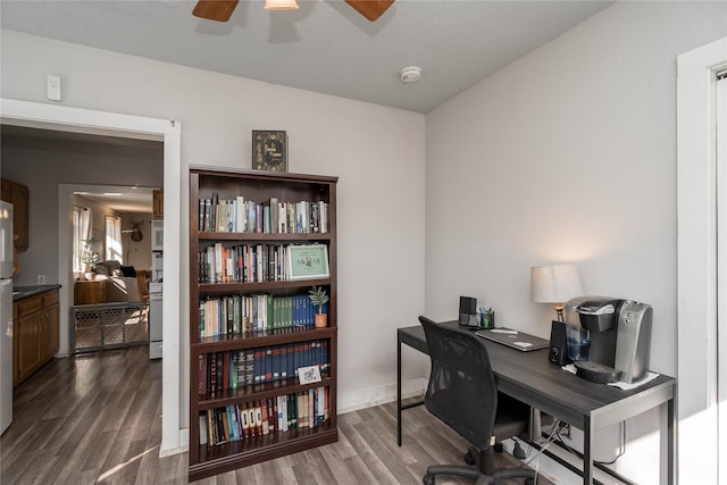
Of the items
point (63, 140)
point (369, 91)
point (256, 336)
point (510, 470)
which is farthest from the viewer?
point (63, 140)

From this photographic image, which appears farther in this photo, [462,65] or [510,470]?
[462,65]

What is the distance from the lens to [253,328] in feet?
7.58

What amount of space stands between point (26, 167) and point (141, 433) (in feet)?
11.6

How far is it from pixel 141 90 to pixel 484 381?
8.58 ft

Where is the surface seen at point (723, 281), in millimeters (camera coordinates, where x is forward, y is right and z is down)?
(1351, 1427, 153)

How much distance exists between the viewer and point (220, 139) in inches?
93.7

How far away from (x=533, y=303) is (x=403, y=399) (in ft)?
4.90

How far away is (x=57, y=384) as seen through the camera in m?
3.27

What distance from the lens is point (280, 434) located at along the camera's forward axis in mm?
2285

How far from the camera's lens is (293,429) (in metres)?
2.33

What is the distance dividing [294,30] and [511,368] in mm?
2093

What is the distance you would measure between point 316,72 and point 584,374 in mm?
2335

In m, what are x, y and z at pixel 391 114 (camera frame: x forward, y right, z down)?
(2.96, 0.24, -1.12)

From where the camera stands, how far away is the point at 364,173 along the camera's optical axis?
284 centimetres

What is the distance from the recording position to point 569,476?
72.7 inches

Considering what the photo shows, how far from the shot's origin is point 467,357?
5.29 feet

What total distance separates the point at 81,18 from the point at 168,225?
1.17 metres

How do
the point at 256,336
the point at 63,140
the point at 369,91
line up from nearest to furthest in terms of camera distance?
the point at 256,336 → the point at 369,91 → the point at 63,140

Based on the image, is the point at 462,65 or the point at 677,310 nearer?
the point at 677,310

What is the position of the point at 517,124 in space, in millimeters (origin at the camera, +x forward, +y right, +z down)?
(2209, 999, -767)

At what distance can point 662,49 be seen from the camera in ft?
4.94
